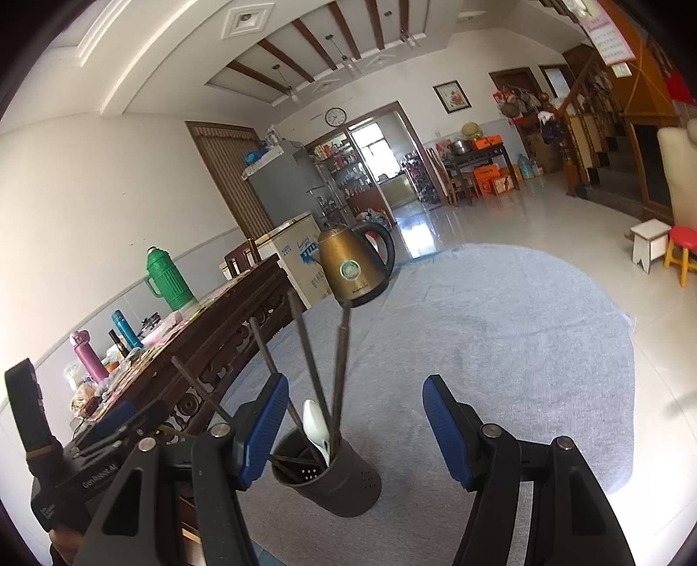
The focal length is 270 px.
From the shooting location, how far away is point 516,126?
10.470 ft

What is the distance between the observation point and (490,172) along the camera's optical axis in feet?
10.844

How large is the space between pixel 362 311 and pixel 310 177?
2.846 metres

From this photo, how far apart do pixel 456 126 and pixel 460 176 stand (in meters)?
1.092

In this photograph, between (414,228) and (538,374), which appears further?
(414,228)

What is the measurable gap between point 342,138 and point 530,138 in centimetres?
333.3

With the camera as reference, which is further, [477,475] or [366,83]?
[366,83]

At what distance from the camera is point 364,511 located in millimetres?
229

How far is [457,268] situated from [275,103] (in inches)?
163.29

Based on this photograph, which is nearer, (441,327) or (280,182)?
(441,327)

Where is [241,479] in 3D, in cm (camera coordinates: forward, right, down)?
(6.2, -3.3, 5.0)

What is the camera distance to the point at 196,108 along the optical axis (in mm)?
1997

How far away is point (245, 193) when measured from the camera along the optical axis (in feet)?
8.992

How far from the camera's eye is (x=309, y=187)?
9.268 ft

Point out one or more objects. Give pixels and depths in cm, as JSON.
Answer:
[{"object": "white spoon", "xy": [317, 425], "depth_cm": 24.1}]

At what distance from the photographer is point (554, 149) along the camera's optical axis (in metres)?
2.829

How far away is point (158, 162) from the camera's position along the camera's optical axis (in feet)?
5.266

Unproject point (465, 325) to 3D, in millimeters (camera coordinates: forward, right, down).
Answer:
(429, 192, 31)
